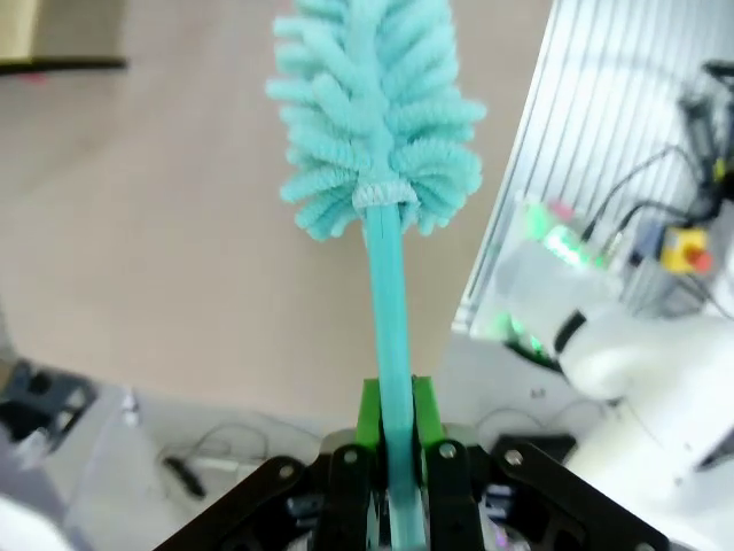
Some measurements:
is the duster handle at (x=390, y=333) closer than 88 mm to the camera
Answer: no
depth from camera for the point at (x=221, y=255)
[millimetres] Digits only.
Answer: 414
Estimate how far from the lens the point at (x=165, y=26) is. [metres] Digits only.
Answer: 0.304
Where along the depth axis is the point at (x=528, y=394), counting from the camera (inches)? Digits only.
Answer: 69.2
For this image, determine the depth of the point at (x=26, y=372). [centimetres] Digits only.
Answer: 135.7
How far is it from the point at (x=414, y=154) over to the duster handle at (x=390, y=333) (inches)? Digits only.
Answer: 2.0
